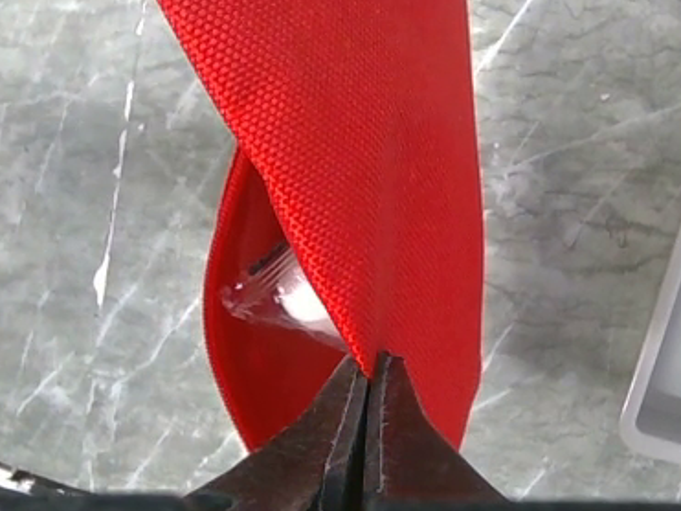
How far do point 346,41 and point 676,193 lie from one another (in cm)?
21.1

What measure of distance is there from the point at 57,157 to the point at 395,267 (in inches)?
10.69

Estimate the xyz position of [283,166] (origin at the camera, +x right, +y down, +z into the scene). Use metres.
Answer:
(-0.009, -0.014, 0.114)

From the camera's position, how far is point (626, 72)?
0.286 m

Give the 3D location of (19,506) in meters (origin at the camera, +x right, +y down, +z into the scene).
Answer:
(-0.015, 0.012, 0.035)

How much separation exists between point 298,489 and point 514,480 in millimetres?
267

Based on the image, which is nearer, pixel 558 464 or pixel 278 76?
pixel 278 76

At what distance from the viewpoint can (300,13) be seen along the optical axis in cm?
11.8

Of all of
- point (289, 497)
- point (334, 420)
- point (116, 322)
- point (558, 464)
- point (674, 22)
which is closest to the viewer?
point (289, 497)

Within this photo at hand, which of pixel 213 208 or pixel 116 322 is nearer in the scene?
pixel 213 208

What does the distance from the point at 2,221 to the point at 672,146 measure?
0.320 metres

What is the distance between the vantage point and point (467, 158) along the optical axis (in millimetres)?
173

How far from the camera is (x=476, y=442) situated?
12.75 inches

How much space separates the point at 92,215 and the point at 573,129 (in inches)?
9.06

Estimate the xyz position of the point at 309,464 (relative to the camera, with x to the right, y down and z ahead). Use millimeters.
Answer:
(-4, 26, 88)

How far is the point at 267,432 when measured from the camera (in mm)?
196

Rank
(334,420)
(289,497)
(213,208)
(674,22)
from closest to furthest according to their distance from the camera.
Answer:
(289,497)
(334,420)
(674,22)
(213,208)

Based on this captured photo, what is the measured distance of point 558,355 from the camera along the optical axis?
308 mm

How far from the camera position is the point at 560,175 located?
0.299m

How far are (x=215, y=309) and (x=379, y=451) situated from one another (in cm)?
9.8

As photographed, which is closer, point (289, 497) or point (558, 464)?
point (289, 497)

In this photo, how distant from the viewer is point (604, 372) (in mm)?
304

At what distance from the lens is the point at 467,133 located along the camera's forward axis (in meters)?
0.173
